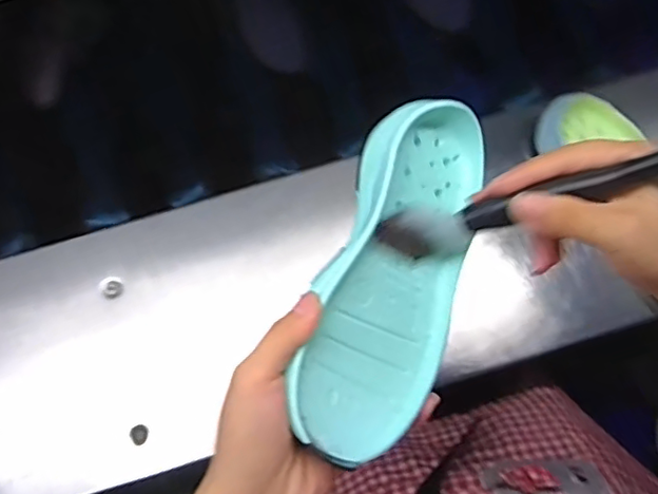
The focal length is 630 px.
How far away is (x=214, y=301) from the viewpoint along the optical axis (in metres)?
0.604

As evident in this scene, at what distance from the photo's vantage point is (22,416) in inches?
22.60

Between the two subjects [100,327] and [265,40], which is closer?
[100,327]

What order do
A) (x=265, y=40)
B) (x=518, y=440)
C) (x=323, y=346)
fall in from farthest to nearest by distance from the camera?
(x=265, y=40), (x=518, y=440), (x=323, y=346)

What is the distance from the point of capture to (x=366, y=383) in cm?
34.2

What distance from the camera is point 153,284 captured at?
2.004ft

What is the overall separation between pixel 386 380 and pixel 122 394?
32.8 centimetres

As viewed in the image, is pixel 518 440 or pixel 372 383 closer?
pixel 372 383

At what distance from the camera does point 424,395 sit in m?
0.351

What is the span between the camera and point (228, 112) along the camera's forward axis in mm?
732

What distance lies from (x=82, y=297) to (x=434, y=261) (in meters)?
0.390

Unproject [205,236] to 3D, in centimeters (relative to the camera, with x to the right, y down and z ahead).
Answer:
(-12.2, -1.0, 62.4)

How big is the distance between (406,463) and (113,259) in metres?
0.341

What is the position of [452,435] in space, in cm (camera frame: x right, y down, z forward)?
(11.7, 17.8, 60.0)

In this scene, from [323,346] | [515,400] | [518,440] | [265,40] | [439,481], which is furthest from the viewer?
[265,40]

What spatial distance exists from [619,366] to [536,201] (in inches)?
17.33

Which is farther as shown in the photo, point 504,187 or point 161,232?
point 161,232

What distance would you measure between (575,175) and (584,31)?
1.652 ft

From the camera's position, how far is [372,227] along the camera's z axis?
0.349 meters

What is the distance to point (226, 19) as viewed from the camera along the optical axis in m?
0.713

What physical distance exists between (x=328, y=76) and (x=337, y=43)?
0.040 m

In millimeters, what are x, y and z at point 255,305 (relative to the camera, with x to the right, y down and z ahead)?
(-69, 55, 599)

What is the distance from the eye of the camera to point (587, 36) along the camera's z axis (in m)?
0.741
